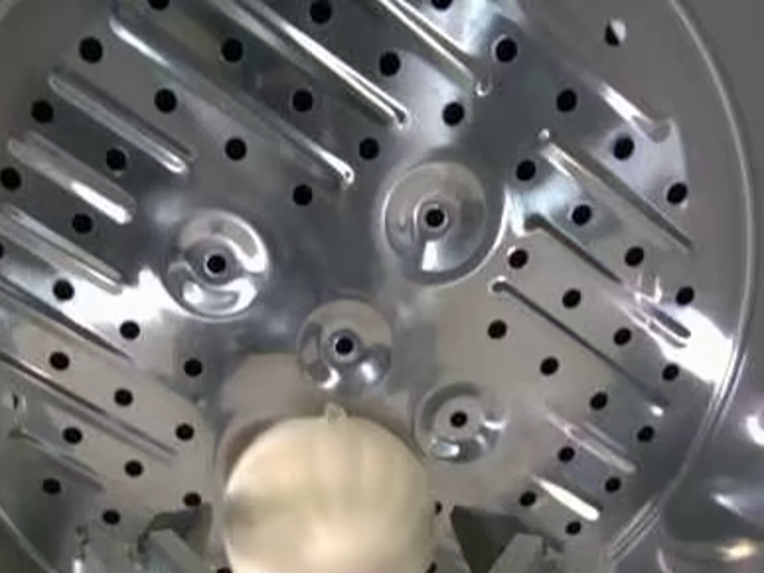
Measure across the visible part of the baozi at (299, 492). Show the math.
Actual size ≈ 7.8 cm
Edges: (224, 492), (433, 492)
Size in the image = 433 − 224 = 209 px
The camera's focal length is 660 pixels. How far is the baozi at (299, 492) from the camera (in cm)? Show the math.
Distance = focal length × actual size / size in the image = 660 × 7.8 / 209 = 24.6 cm
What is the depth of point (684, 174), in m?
0.21
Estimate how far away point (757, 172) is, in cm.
20.1
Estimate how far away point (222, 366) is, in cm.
22.6
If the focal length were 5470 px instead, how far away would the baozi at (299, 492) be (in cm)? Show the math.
Distance = focal length × actual size / size in the image = 5470 × 7.8 / 209 = 204.1 cm
